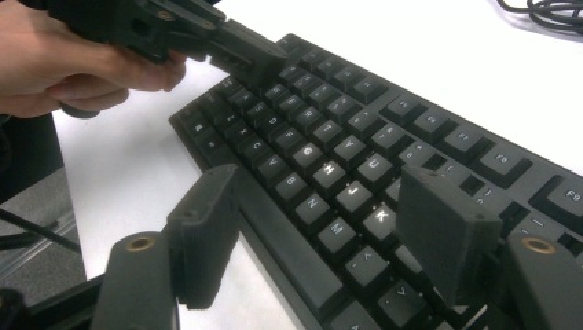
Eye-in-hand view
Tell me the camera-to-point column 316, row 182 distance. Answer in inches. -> 6.2 in
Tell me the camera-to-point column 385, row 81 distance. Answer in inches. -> 7.4 in
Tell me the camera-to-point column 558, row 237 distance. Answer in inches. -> 4.4 in
